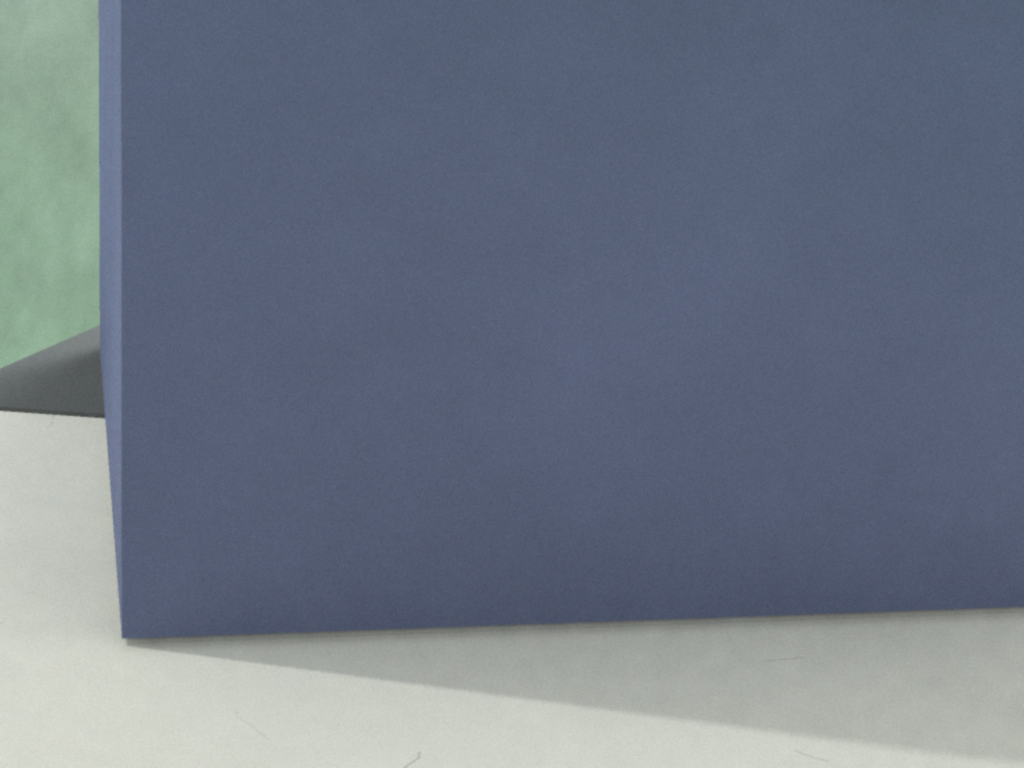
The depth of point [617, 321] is 18.0 inches.
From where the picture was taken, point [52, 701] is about 16.1 inches away.
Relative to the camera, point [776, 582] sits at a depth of 18.9 inches.
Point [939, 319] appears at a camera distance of 18.7 inches.
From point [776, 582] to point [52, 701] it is 7.2 inches.
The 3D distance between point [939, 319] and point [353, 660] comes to 6.7 inches.
